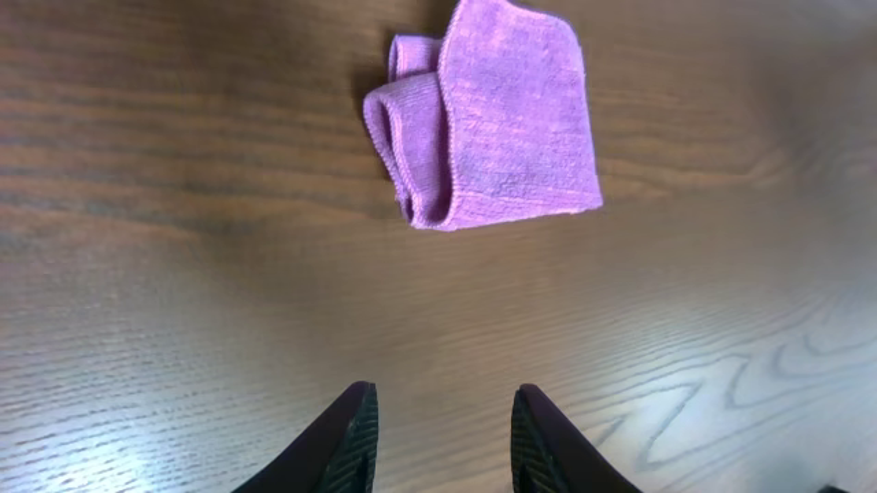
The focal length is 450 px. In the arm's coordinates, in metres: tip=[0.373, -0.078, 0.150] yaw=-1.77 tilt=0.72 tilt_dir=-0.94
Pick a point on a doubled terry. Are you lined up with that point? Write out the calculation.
Doubled terry: at (480, 128)
Spot straight below the gripper: (285, 324)
Offset right in the picture ~ 0.092 m
Offset up in the picture ~ 0.108 m
Picture right, in the arm's axes = (cos(yaw), sin(yaw)) = (cos(-1.77), sin(-1.77)) = (-0.198, -0.980)
Picture up, in the arm's axes = (-sin(yaw), cos(yaw)) = (0.980, -0.198)
Move = offset right * picture right + offset up * picture up = 0.092 * (-0.198, -0.980) + 0.108 * (0.980, -0.198) = (0.088, -0.112) m
Goal = tip + move = (0.373, -0.078) + (0.088, -0.112) = (0.461, -0.190) m
Distance to move = sqrt(0.088**2 + (-0.112)**2) = 0.142 m
Lined up (within 0.02 m)? 0.142 >= 0.02, so no
